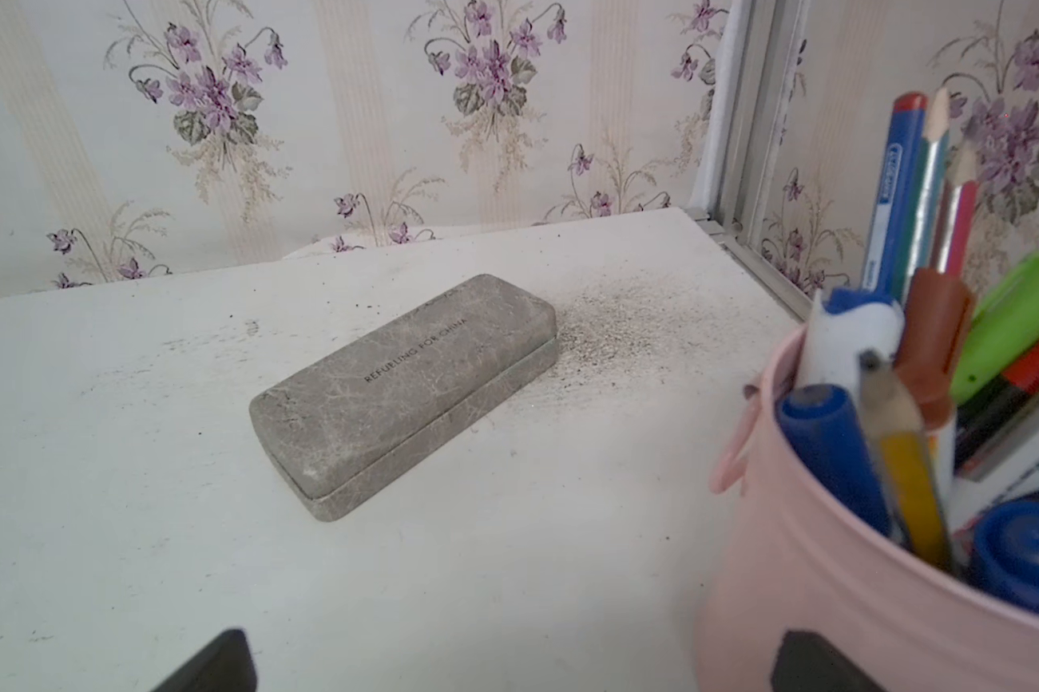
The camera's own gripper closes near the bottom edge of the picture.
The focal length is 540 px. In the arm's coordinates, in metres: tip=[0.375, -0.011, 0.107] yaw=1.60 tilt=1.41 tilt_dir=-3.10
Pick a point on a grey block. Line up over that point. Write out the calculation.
Grey block: pixel (376, 405)
Spot straight below the gripper: below the image
Gap right in the image ≈ -0.071 m
Gap up in the image ≈ 0.151 m
Image right, in the arm's axes = (cos(yaw), sin(yaw)) = (cos(1.60), sin(1.60)) = (-0.029, 1.000)
Image up, in the arm's axes = (-sin(yaw), cos(yaw)) = (-1.000, -0.029)
Move = gap right × image right + gap up × image up = -0.071 × (-0.029, 1.000) + 0.151 × (-1.000, -0.029) = (-0.149, -0.075) m
Target = tip + move = (0.375, -0.011) + (-0.149, -0.075) = (0.226, -0.086) m
Length of the move = √((-0.149)² + (-0.075)²) = 0.167 m
Lined up before moving (within 0.02 m)? 0.167 ≥ 0.02, so no
